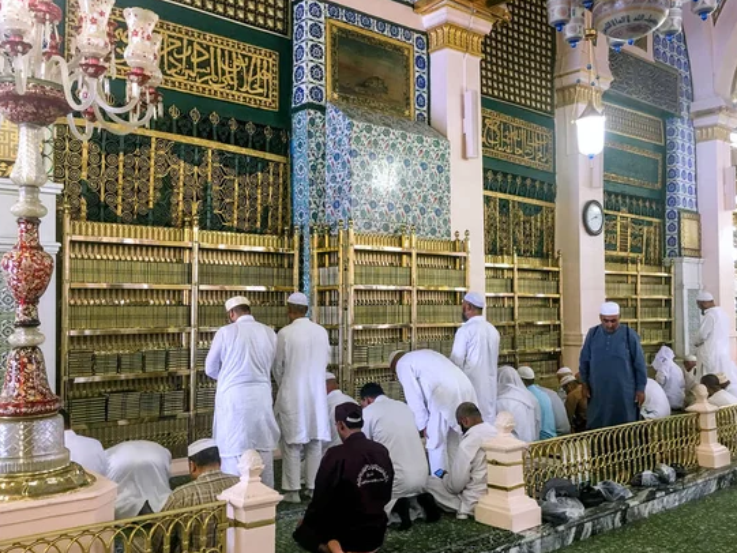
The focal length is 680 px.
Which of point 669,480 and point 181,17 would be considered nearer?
point 669,480

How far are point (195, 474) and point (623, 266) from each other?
7.16m

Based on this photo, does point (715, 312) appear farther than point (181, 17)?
Yes

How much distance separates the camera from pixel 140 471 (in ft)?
11.4

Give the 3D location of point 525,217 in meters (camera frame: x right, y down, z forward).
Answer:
(1.78, -0.67, 7.79)

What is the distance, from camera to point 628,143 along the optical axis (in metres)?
8.97

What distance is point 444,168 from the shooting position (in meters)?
6.26

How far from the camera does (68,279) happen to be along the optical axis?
4.37 m

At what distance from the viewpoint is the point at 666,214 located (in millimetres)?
9502

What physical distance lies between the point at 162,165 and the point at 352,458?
2982 millimetres

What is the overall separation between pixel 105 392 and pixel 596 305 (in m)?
5.58

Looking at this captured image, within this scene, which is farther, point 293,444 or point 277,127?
point 277,127

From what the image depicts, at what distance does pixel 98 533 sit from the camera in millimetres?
2230

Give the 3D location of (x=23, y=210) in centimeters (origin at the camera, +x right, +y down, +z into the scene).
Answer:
(-122, -23, 242)

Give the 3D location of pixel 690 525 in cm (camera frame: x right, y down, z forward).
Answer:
(185, 143, 393)

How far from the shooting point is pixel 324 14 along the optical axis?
575 centimetres

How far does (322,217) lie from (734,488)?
11.9ft

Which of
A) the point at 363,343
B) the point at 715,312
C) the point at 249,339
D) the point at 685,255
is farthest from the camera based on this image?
the point at 685,255

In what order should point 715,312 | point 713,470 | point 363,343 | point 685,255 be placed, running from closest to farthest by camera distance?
point 713,470 < point 363,343 < point 715,312 < point 685,255

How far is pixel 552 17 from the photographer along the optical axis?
4.81m

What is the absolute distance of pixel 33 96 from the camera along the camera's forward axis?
7.86 feet

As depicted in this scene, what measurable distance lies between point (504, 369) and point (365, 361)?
1.26 m

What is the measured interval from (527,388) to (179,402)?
2619mm
